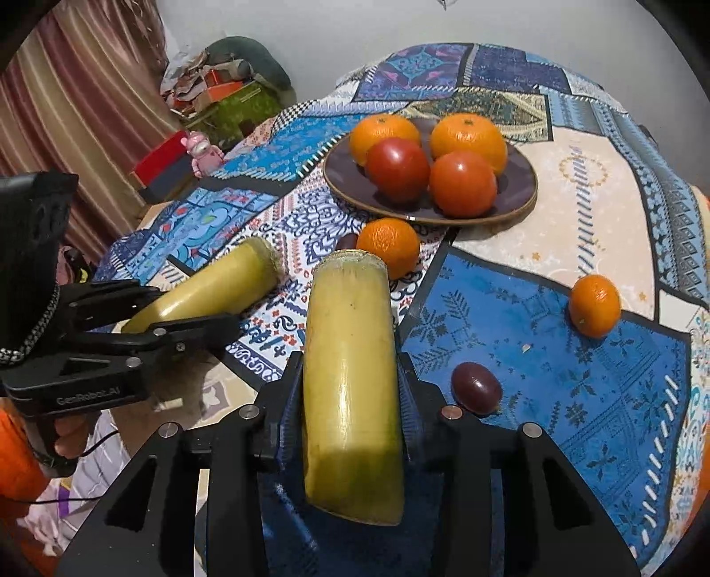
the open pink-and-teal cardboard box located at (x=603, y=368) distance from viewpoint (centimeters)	No open pink-and-teal cardboard box visible
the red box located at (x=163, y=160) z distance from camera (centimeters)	78.3
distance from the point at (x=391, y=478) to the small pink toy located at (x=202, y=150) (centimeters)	107.9
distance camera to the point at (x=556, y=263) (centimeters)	14.2
